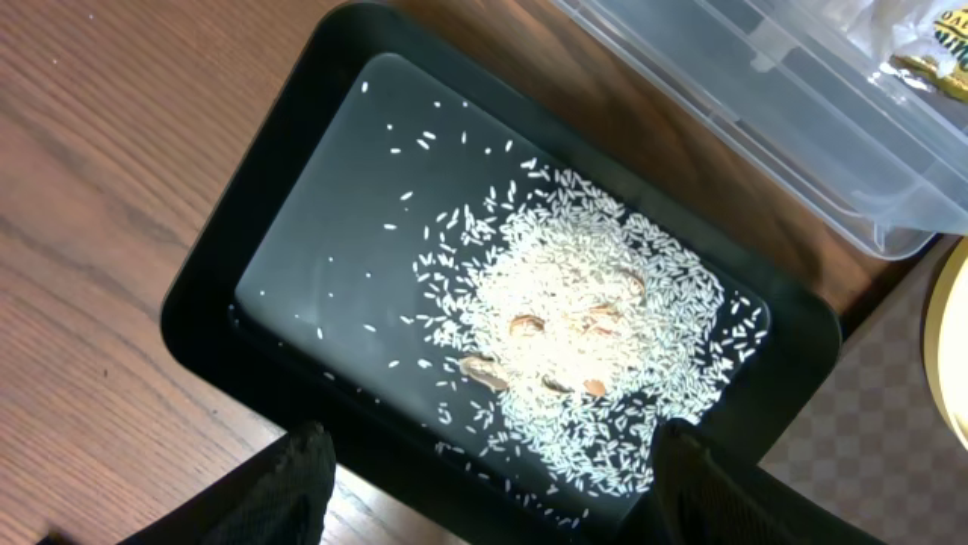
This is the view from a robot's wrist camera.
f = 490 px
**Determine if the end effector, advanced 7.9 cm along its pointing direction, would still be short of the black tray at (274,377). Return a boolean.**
True

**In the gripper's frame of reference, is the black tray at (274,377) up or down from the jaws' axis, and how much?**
Down: 9.1 cm.

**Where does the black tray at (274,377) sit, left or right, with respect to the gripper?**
Left.

